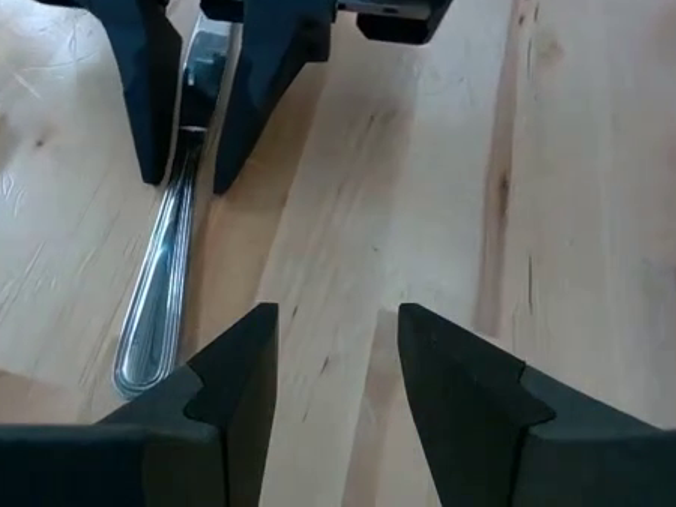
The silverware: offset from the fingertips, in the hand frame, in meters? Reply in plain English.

0.061 m left, 0.036 m down and 0.045 m forward, relative to the hand.

